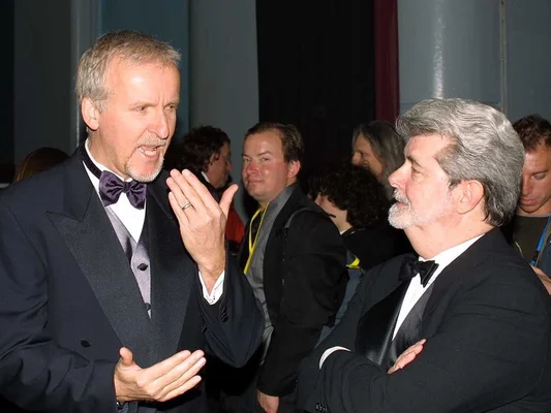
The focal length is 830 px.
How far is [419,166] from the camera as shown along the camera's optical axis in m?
2.42

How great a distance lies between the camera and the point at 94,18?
7116 millimetres

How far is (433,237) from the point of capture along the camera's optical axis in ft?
7.98

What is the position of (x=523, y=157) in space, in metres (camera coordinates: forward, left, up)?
(2.44, -0.73, 0.14)

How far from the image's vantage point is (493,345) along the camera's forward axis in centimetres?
213

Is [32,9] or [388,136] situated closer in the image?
[388,136]

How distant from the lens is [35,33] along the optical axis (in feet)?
22.3

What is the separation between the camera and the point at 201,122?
7393 mm

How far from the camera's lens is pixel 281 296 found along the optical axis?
370 cm

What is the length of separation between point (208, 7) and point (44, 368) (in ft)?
18.8

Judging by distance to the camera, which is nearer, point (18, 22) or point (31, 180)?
point (31, 180)

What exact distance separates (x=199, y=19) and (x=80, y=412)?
5.77 m

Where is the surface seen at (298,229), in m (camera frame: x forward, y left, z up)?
(3.68, -0.10, -0.10)

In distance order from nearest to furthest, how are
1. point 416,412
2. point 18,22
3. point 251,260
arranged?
point 416,412, point 251,260, point 18,22

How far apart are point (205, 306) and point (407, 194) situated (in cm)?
68

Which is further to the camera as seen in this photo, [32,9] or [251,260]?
[32,9]

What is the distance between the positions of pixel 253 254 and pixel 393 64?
2666 millimetres

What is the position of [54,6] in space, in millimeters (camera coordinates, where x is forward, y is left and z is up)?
(6993, 1878, 1698)

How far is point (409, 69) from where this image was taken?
18.7 feet

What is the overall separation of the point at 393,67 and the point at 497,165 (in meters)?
3.76

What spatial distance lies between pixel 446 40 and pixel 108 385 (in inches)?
162

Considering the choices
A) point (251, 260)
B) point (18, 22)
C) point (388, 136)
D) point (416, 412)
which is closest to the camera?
point (416, 412)

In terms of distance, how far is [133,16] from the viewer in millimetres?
7357
